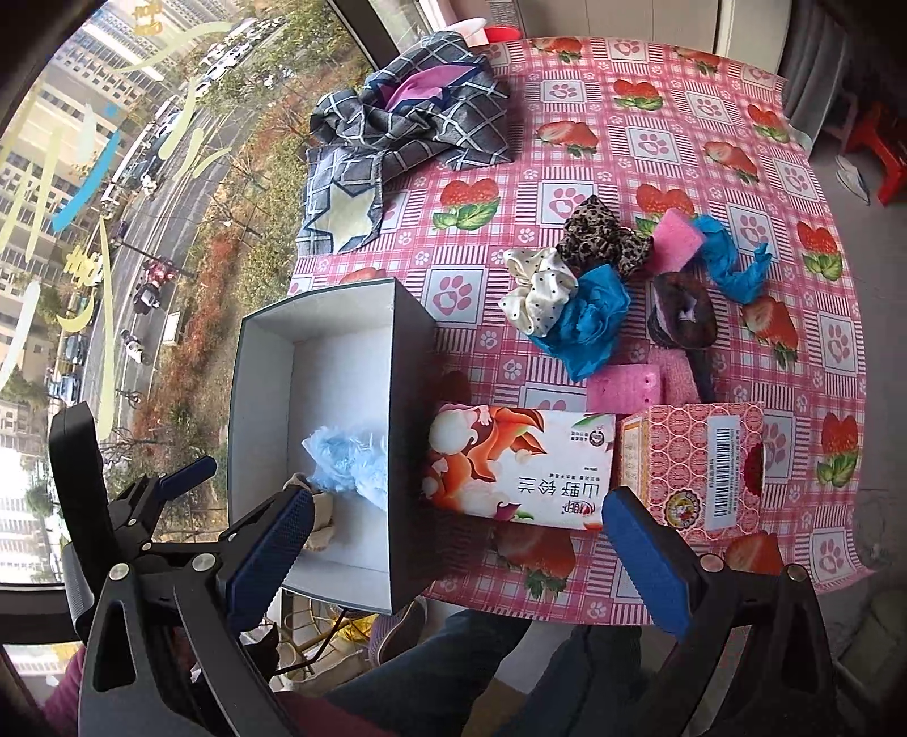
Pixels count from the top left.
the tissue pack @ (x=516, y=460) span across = 0.09 metres.
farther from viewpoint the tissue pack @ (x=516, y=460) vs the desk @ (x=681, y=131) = The desk.
